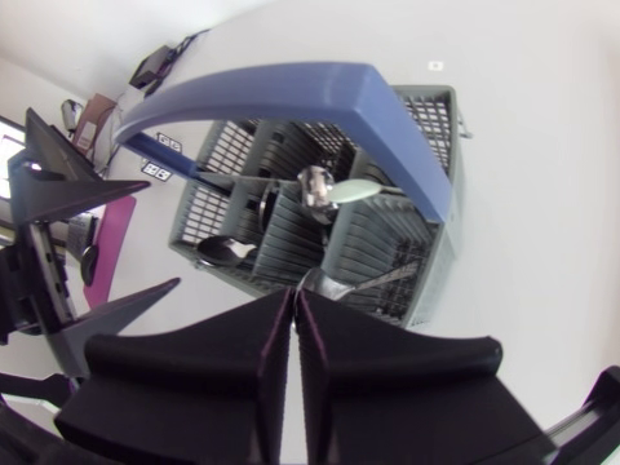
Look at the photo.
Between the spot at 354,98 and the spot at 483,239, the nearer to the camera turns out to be the spot at 354,98.
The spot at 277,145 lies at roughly twenty-five centimetres from the camera.
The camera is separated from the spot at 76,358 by eleven centimetres.
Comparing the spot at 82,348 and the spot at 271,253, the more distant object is the spot at 271,253.
